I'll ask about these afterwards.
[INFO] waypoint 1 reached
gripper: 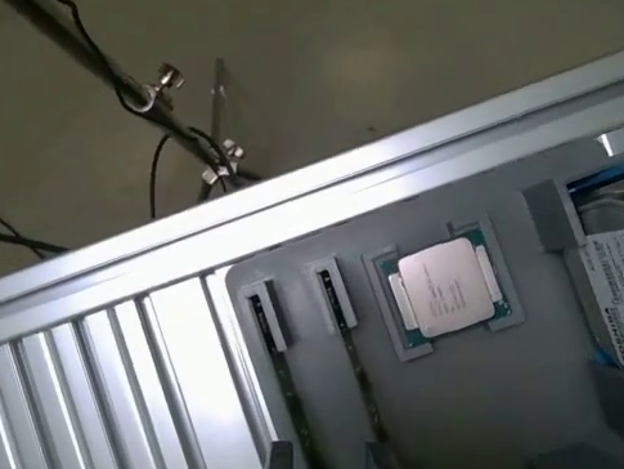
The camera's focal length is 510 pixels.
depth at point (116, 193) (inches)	45.0
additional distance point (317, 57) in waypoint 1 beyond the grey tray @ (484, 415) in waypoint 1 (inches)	35.6
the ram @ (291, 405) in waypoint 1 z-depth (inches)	10.1
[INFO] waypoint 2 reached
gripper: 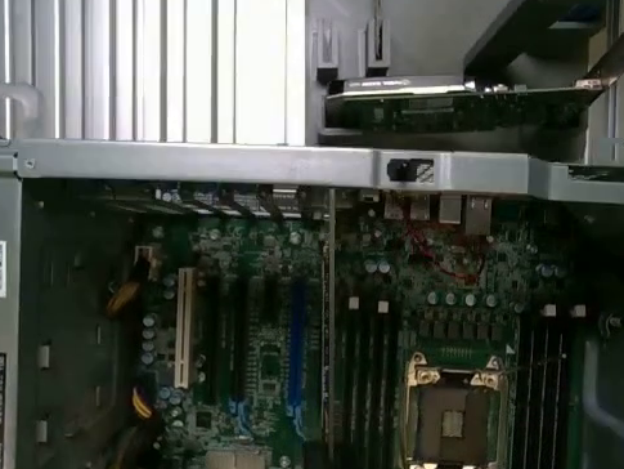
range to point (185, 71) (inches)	15.4
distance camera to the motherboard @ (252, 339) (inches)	14.5
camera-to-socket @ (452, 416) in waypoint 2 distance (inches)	14.4
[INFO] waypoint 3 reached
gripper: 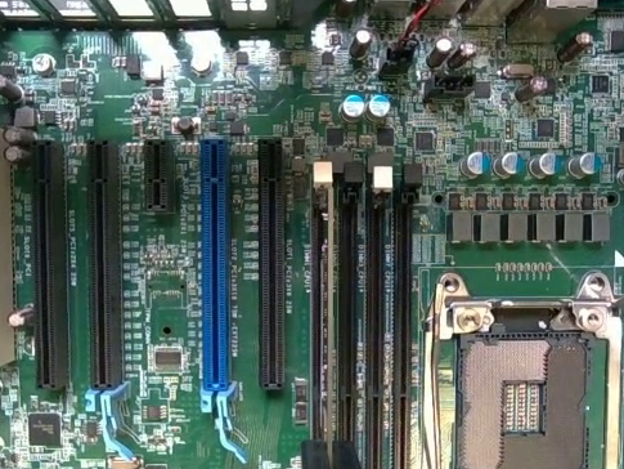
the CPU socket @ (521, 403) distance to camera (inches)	7.6
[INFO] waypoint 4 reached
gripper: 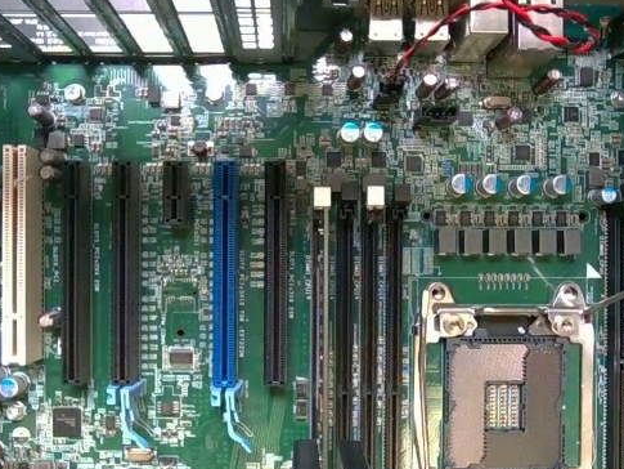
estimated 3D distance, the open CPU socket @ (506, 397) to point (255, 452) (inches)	4.2
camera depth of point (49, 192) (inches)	8.1
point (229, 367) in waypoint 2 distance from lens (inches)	14.4
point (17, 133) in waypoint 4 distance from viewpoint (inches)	8.2
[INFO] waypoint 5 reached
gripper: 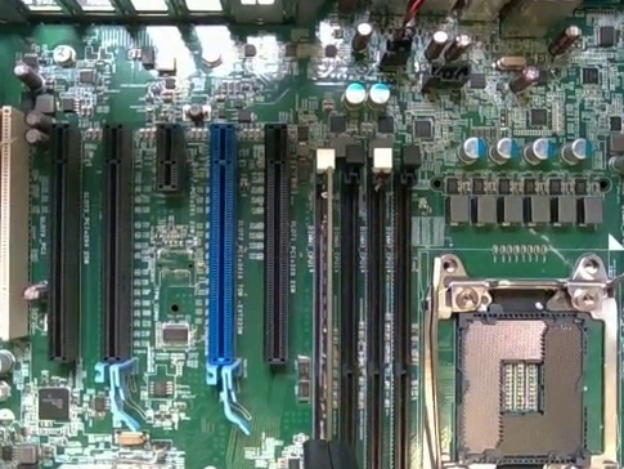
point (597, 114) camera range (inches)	8.2
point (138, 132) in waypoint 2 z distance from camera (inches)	15.3
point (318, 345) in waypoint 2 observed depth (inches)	14.5
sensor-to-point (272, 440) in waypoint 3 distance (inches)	7.4
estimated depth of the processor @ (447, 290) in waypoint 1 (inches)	9.8
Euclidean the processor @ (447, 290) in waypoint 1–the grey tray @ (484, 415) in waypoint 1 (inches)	2.7
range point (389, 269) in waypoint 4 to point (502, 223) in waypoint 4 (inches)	2.0
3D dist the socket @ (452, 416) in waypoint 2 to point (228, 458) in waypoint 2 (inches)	6.6
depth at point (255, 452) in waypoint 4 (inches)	8.1
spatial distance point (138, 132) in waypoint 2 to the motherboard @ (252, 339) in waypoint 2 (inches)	7.1
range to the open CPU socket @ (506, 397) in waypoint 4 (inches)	8.3
